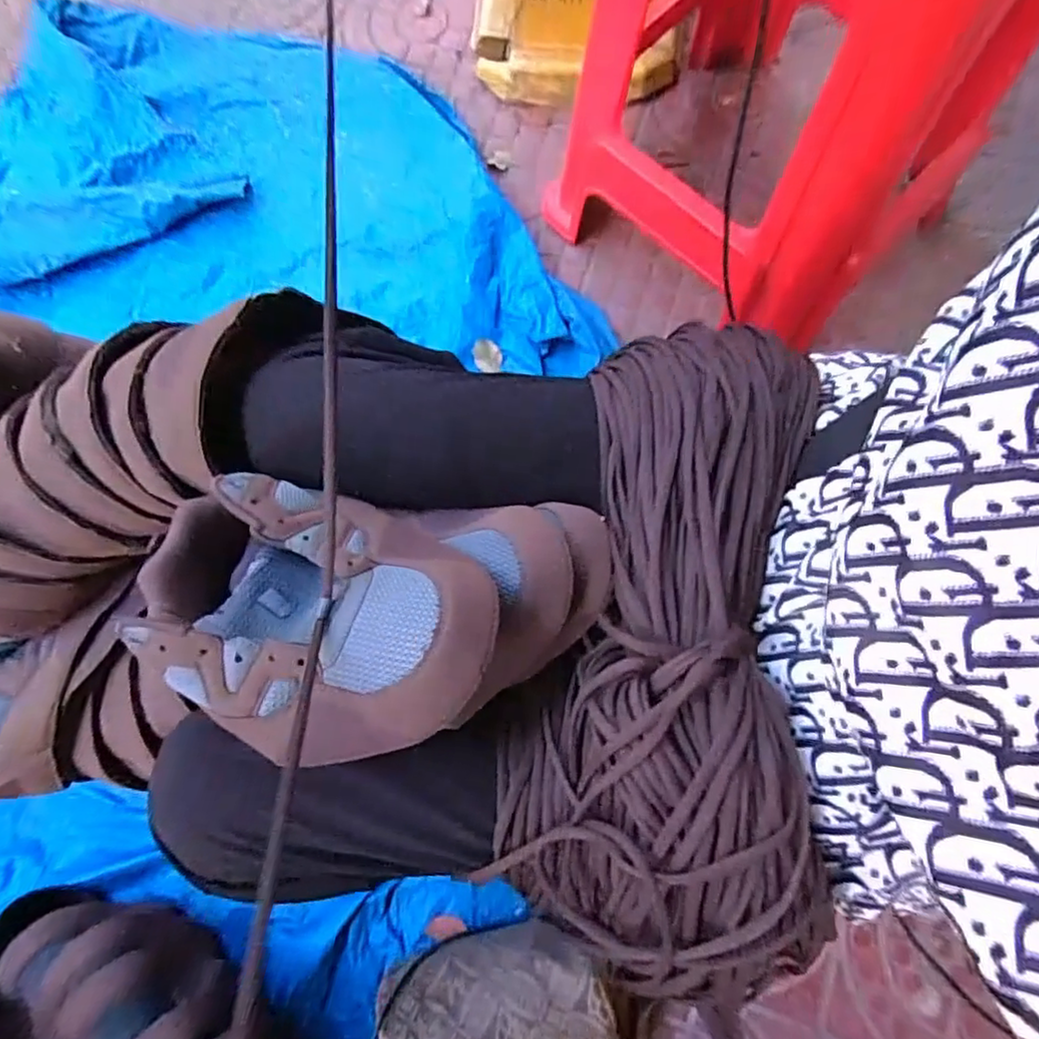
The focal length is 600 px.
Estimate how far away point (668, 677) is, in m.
0.29
